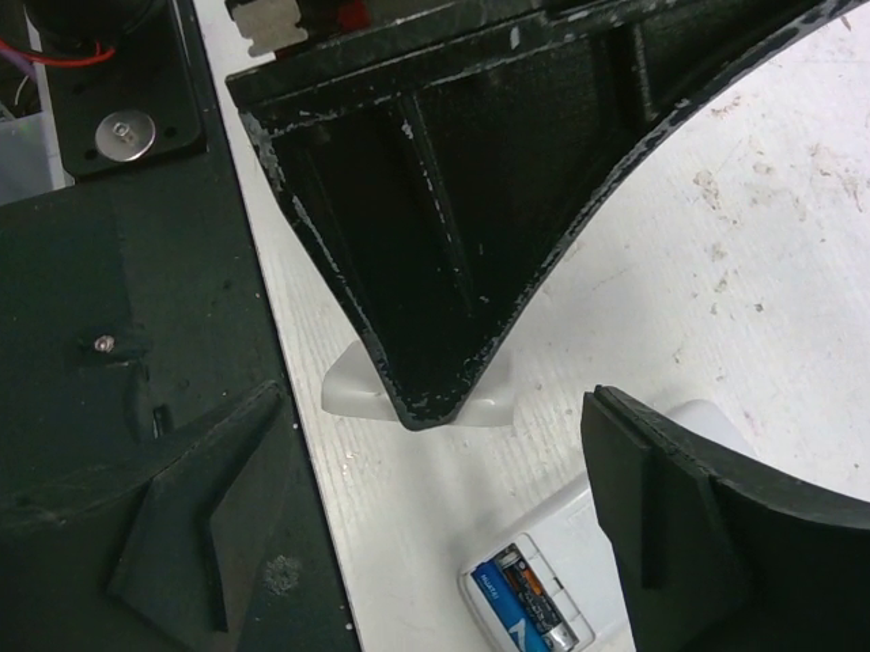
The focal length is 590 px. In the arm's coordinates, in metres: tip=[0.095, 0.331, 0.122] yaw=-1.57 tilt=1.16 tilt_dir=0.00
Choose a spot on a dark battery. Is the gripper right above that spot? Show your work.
Dark battery: pixel (551, 625)
Where the gripper would land: (436, 397)
Error right in the image ~ 0.043 m
Error up in the image ~ -0.072 m
Image right, in the arm's axes = (cos(yaw), sin(yaw)) = (cos(-1.57), sin(-1.57)) = (0.001, -1.000)
Image up, in the arm's axes = (-sin(yaw), cos(yaw)) = (1.000, 0.001)
Move = error right * image right + error up * image up = 0.043 * (0.001, -1.000) + (-0.072) * (1.000, 0.001) = (-0.072, -0.043) m
New position = tip + move = (0.095, 0.331) + (-0.072, -0.043) = (0.023, 0.288) m
Length of the move = sqrt((-0.072)**2 + (-0.043)**2) = 0.084 m
Lined up (within 0.02 m)? 0.084 >= 0.02, so no
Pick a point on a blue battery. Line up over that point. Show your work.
Blue battery: pixel (490, 580)
Where the gripper would land: (436, 397)
Error right in the image ~ 0.020 m
Error up in the image ~ -0.056 m
Image right, in the arm's axes = (cos(yaw), sin(yaw)) = (cos(-1.57), sin(-1.57)) = (0.001, -1.000)
Image up, in the arm's axes = (-sin(yaw), cos(yaw)) = (1.000, 0.001)
Move = error right * image right + error up * image up = 0.020 * (0.001, -1.000) + (-0.056) * (1.000, 0.001) = (-0.056, -0.020) m
New position = tip + move = (0.095, 0.331) + (-0.056, -0.020) = (0.039, 0.311) m
Length of the move = sqrt((-0.056)**2 + (-0.020)**2) = 0.059 m
Lined up already (within 0.02 m)? 0.059 >= 0.02, so no
